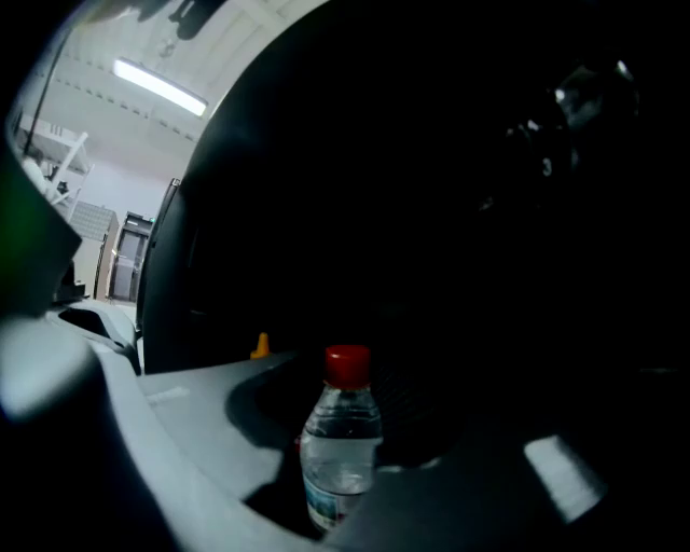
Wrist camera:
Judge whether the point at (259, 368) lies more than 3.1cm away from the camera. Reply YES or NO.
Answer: YES
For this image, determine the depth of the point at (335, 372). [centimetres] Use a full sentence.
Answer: By my estimate, the point at (335, 372) is 8.6cm from the camera.
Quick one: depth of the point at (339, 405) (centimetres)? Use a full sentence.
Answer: The distance from the camera to the point at (339, 405) is 8.0cm.
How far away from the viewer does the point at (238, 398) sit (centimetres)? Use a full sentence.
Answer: Seen from the camera, the point at (238, 398) lies at a depth of 4.5cm.
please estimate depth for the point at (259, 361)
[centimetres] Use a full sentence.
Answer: The point at (259, 361) has a depth from the camera of 7.3cm.
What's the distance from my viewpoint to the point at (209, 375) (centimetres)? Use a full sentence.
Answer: The camera's distance to the point at (209, 375) comes out to 4.7cm.
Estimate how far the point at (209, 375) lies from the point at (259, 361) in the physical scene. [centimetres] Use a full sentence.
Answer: The distance of the point at (259, 361) from the point at (209, 375) is about 2.8cm.
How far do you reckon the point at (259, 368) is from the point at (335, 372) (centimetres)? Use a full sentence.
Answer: The direct distance between the point at (259, 368) and the point at (335, 372) works out to 4.3cm.
